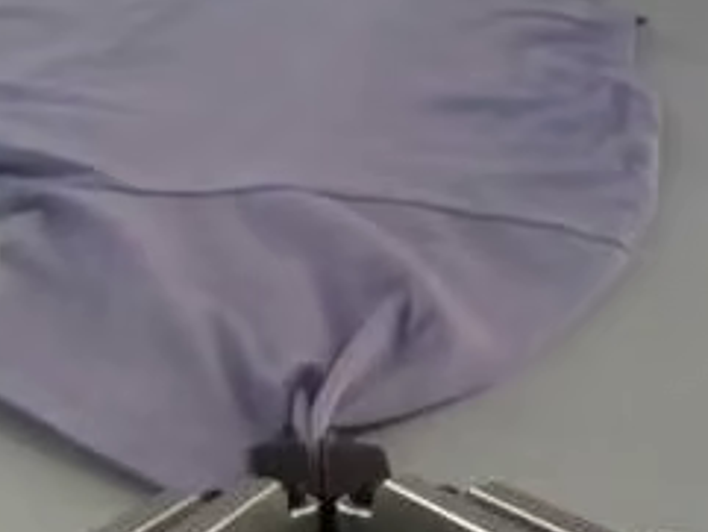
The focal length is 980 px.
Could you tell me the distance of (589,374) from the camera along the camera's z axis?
0.26 m

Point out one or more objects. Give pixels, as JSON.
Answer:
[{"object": "hem", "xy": [356, 362]}]

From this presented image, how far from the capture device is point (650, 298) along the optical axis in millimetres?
290

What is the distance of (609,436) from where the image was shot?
24.2cm

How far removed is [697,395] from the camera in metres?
0.26
